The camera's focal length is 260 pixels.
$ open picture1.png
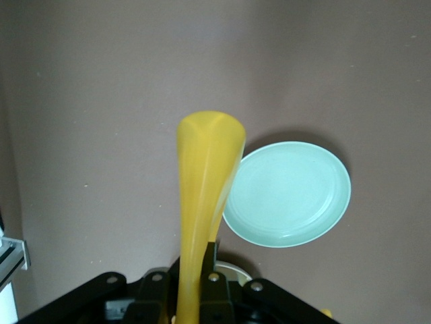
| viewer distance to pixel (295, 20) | 307 millimetres |
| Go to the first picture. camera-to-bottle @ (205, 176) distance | 129 millimetres |
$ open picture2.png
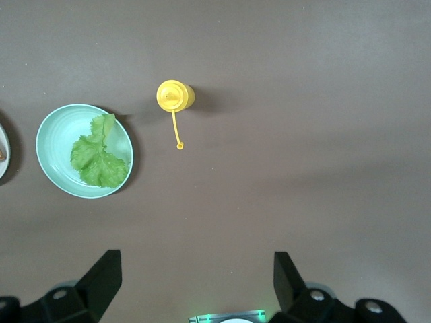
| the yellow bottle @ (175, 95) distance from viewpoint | 380 millimetres |
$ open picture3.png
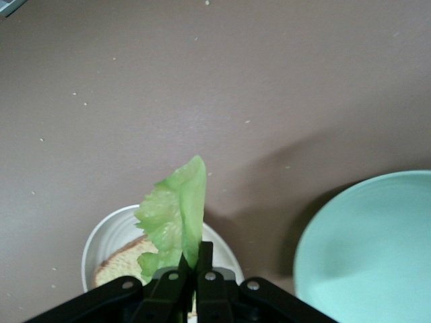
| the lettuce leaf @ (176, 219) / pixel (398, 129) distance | 216 millimetres |
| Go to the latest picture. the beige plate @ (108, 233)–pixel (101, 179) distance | 65 millimetres |
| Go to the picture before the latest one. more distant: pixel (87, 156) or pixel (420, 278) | pixel (420, 278) |
